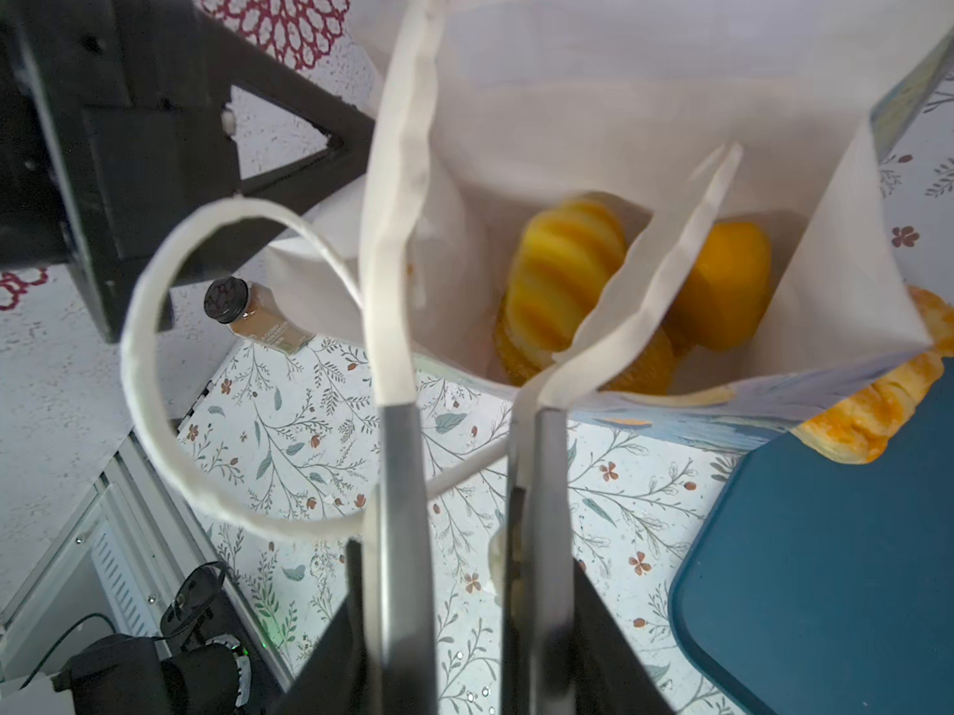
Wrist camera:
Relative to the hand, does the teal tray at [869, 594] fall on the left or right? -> That's right.
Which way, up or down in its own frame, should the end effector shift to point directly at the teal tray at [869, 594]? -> Shift down.
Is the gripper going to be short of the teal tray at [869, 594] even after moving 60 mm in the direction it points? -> yes
